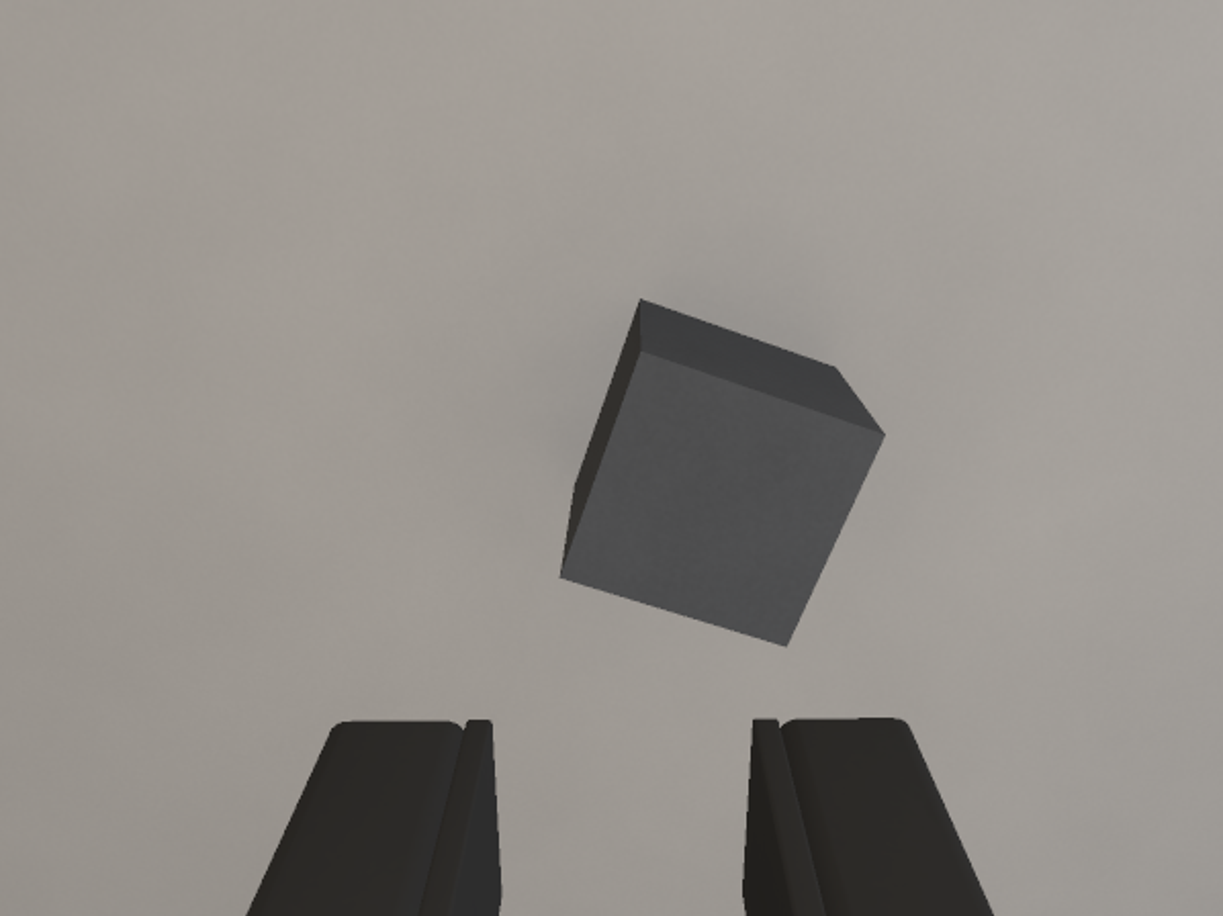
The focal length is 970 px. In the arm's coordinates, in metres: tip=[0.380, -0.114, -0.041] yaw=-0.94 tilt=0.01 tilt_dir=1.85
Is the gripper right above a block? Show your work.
Block: pixel (716, 475)
Going straight down, the gripper lands at: (627, 552)
Gap right in the picture ≈ 0.010 m
Gap up in the picture ≈ 0.025 m
Picture right, in the arm's axes = (cos(yaw), sin(yaw)) = (cos(-0.94), sin(-0.94)) = (0.590, -0.808)
Picture up, in the arm's axes = (-sin(yaw), cos(yaw)) = (0.808, 0.590)
Move = gap right × picture right + gap up × picture up = 0.010 × (0.590, -0.808) + 0.025 × (0.808, 0.590) = (0.026, 0.007) m
Goal = tip + move = (0.380, -0.114) + (0.026, 0.007) = (0.406, -0.107) m
Length of the move = √(0.026² + 0.007²) = 0.027 m
Lined up (within 0.02 m)? 0.027 ≥ 0.02, so no
